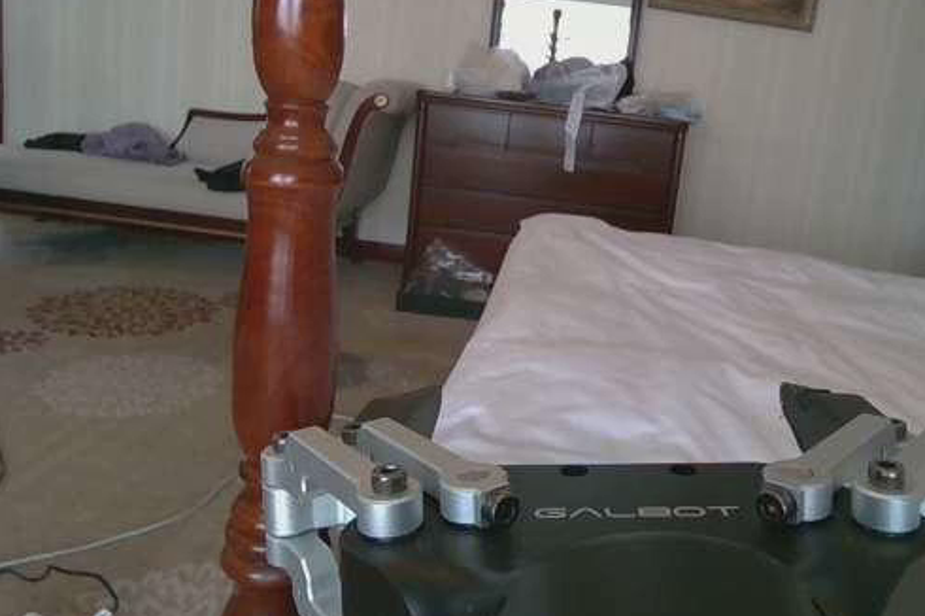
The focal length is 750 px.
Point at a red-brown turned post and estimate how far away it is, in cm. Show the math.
Position in the image: (287, 299)
Edge pixels: (250, 217), (333, 221)
Apparent size = √((333 − 250)² + (221 − 217)²) = 83 px
Actual size ≈ 7.2 cm
Depth = focal length × actual size / apparent size = 750 × 7.2 / 83 = 65.1 cm
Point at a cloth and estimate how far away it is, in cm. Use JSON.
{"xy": [136, 142], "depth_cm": 334.7}
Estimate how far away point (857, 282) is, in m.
1.608
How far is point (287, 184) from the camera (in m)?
0.661
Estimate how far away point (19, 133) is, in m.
3.657
